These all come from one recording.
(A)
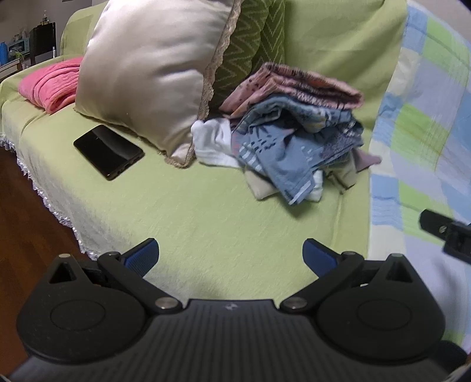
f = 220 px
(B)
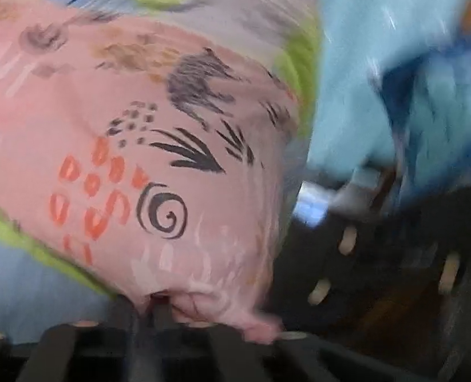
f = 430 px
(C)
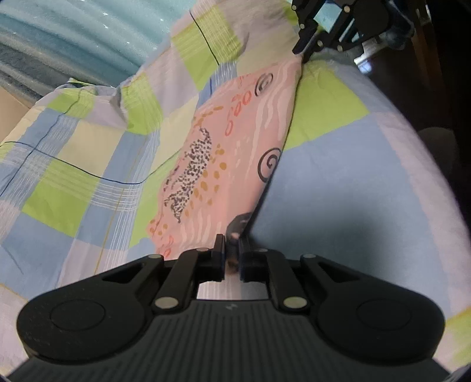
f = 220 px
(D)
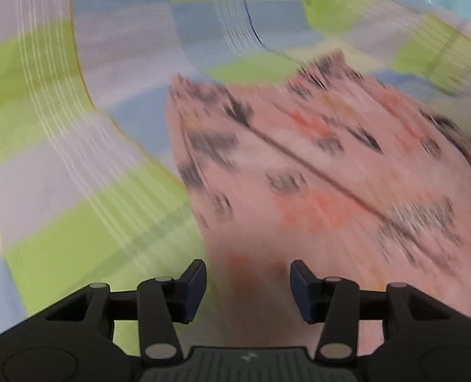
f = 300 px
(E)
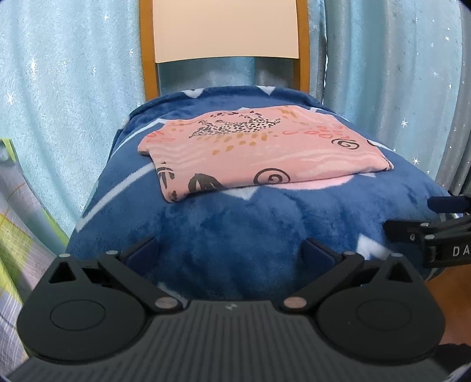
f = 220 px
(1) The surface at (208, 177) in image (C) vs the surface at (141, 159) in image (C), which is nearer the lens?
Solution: It looks like the surface at (208, 177) in image (C) is nearer.
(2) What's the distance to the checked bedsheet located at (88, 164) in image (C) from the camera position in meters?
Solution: It's 0.498 m away.
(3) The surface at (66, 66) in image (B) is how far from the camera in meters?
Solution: 0.222 m, roughly.
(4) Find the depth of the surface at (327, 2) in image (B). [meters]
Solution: Maybe 0.689 m.
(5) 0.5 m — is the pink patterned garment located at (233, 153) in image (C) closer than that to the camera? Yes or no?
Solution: Yes.
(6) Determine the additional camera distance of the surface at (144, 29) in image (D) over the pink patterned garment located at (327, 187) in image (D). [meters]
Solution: About 0.104 m.
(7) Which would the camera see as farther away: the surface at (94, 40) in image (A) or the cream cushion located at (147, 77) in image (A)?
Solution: the surface at (94, 40) in image (A)
